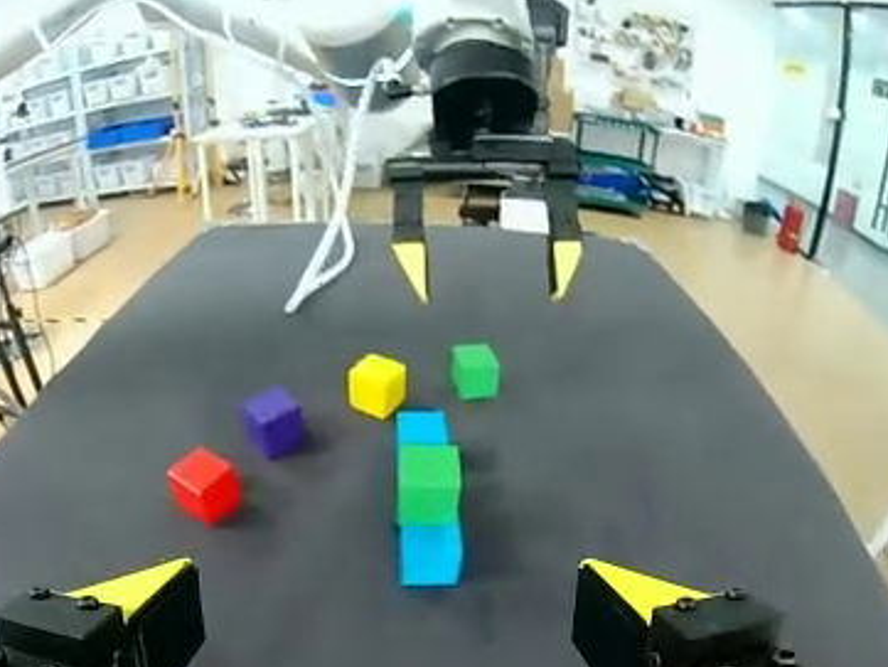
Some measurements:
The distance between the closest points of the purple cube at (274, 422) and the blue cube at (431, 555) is 11.7 centimetres.
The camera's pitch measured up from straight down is 61°.
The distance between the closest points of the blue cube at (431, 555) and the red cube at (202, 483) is 10.2 centimetres.
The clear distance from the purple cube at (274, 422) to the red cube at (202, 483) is 3.9 centimetres.
